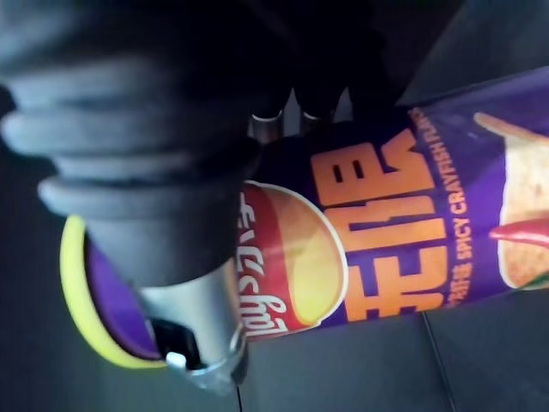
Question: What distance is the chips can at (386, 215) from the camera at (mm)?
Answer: 77 millimeters

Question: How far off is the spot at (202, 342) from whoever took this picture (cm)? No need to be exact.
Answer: 7 centimeters

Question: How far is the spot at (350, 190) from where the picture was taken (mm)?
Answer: 80 millimeters

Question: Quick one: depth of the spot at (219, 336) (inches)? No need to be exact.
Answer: 3 inches

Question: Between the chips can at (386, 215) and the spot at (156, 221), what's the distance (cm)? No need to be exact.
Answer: 6 centimeters

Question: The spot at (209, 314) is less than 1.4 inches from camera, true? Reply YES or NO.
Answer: NO

